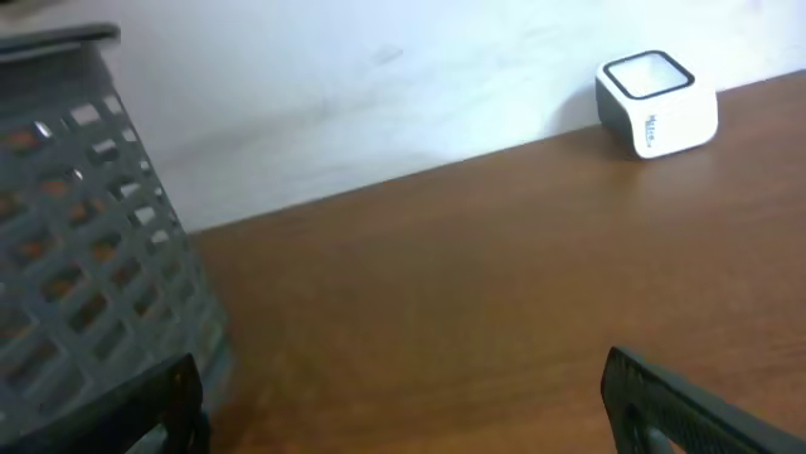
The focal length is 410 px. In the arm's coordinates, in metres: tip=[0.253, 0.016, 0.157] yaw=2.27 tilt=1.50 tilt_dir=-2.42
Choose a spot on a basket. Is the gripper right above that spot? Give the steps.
Basket: at (87, 252)
Where the gripper would land: below the image
Gap right in the image: about -0.195 m
Gap up in the image: about 0.133 m
Image right, in the arm's axes = (cos(yaw), sin(yaw)) = (cos(2.27), sin(2.27)) = (-0.644, 0.765)
Image up, in the arm's axes = (-sin(yaw), cos(yaw)) = (-0.765, -0.644)
Move = gap right * image right + gap up * image up = -0.195 * (-0.644, 0.765) + 0.133 * (-0.765, -0.644) = (0.024, -0.235) m
Target = tip + move = (0.253, 0.016) + (0.024, -0.235) = (0.277, -0.219) m
Distance to move = sqrt(0.024^2 + (-0.235)^2) = 0.236 m
Lined up (within 0.02 m)? 0.236 >= 0.02, so no
